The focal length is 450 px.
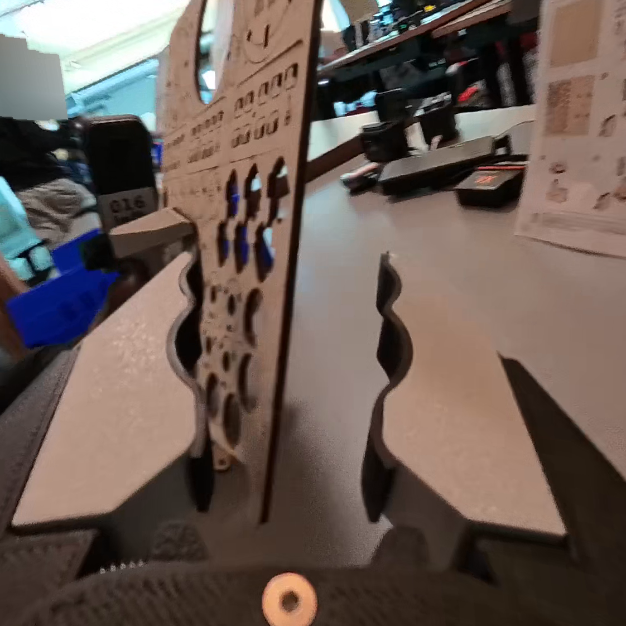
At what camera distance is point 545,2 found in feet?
1.020

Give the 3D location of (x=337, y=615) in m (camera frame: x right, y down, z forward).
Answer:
(0.002, 0.033, 0.051)

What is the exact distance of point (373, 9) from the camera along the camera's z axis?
7.916ft

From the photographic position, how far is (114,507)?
63 millimetres

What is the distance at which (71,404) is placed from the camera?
78 millimetres

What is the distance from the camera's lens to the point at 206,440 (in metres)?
0.076

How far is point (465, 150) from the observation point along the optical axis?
0.513 meters

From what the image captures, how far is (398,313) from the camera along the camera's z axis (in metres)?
0.104

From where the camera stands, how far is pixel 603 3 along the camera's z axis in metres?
0.276

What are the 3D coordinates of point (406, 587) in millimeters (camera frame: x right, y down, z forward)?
(10, 31, 53)

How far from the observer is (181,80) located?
0.224 m
